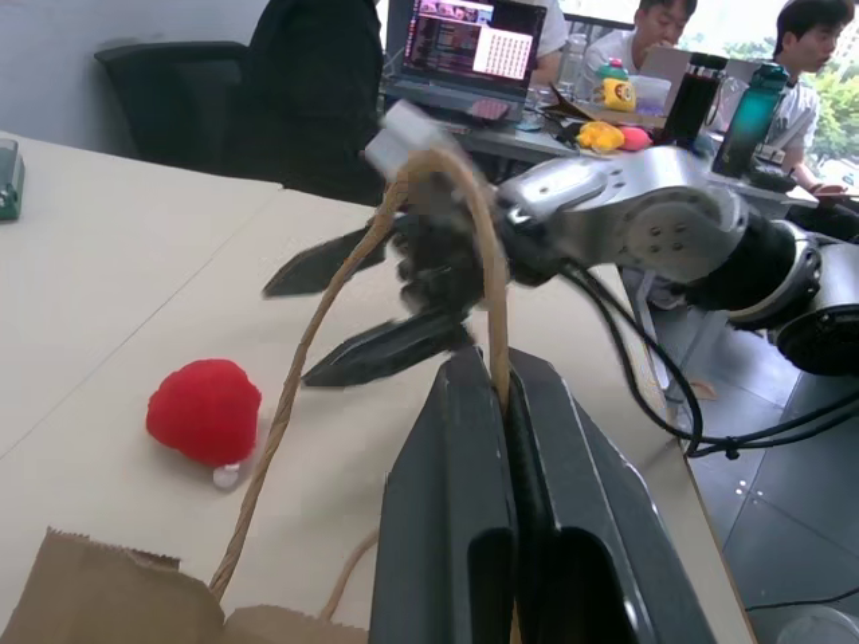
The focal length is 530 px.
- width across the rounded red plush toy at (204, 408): 6.0 cm.
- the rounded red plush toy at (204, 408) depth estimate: 28.7 cm.
